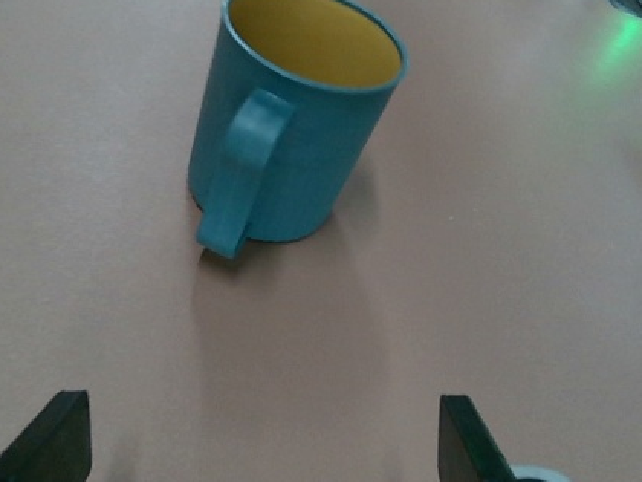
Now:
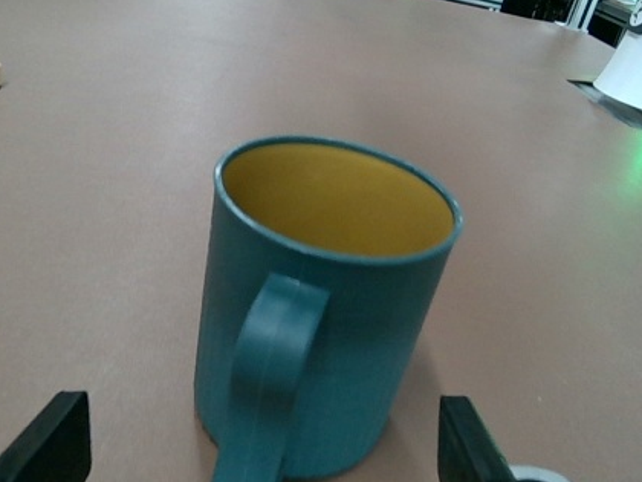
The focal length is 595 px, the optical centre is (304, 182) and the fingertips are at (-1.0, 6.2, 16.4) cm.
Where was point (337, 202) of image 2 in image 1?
[316, 41]
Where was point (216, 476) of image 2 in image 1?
[200, 227]
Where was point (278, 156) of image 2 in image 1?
out of view
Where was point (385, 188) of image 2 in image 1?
[355, 35]
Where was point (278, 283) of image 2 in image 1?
[261, 95]
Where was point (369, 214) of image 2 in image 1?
[340, 55]
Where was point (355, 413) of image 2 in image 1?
[305, 201]
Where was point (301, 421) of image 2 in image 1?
[264, 199]
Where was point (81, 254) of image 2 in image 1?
[99, 54]
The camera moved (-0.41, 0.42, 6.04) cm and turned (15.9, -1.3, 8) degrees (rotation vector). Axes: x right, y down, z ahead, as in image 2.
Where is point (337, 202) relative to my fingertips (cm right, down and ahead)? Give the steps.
In image 1: (316, 41)
Lens distortion: small
With the camera's turn undone = (316, 41) rotated by (-15.9, 1.3, -8) degrees = (321, 207)
Shift in x = 321 - 337 = -16 px
Pixels from centre = 321 - 304 = 17 px
Depth = (focal length * move right - pixels from centre * move ahead) / shift = (595 * (-0.41) - 17 * 6.04) / (-16) = (-243.95 - 102.68) / (-16) = -346.63 / (-16) = 21.7 cm
Right of the camera = (x - centre x) * depth / focal length = (337 - 304) * 21.7 / 595 = 1.2 cm
Down from the camera = (y - centre y) * depth / focal length = (202 - 182) * 21.7 / 595 = 0.7 cm
Offset = (right, down, depth) - fingertips = (1.2, 0.7, 21.7) - (-1.0, 6.2, 16.4) = (2.2, -5.5, 5.3) cm
Between the fingers? no
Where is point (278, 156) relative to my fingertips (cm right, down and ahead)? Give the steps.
In image 1: out of view, so can't triangulate
Depth by eye ≈ 21.4 cm
Right of the camera = (x - centre x) * depth / focal length = (278 - 304) * 21.4 / 595 = -0.9 cm
Down from the camera = (y - centre y) * depth / focal length = (156 - 182) * 21.4 / 595 = -0.9 cm
Offset = (right, down, depth) - fingertips = (-0.9, -0.9, 21.4) - (-1.0, 6.2, 16.4) = (0.1, -7.1, 5.0) cm
Between the fingers? no
